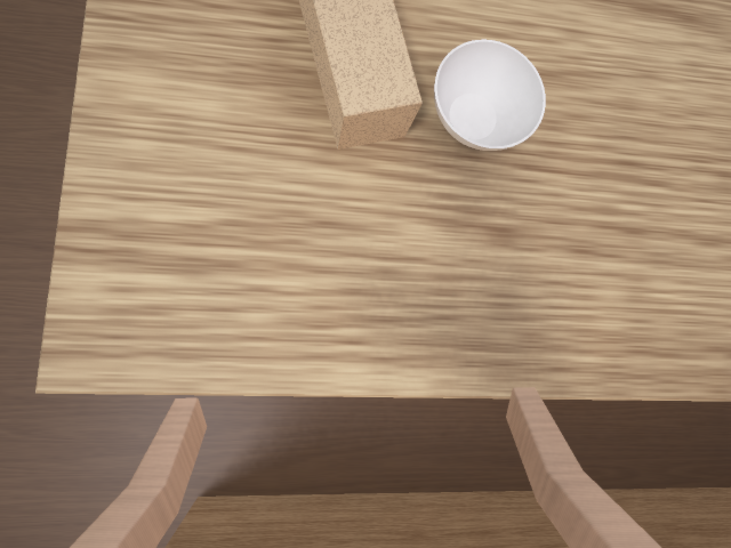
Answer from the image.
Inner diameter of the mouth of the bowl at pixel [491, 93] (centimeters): 8.5 centimeters
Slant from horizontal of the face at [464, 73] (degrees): 53°
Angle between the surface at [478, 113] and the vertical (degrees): 90°
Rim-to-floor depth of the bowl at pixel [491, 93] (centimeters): 3.6 centimeters
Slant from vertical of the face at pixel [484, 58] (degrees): 27°
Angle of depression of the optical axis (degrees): 79°
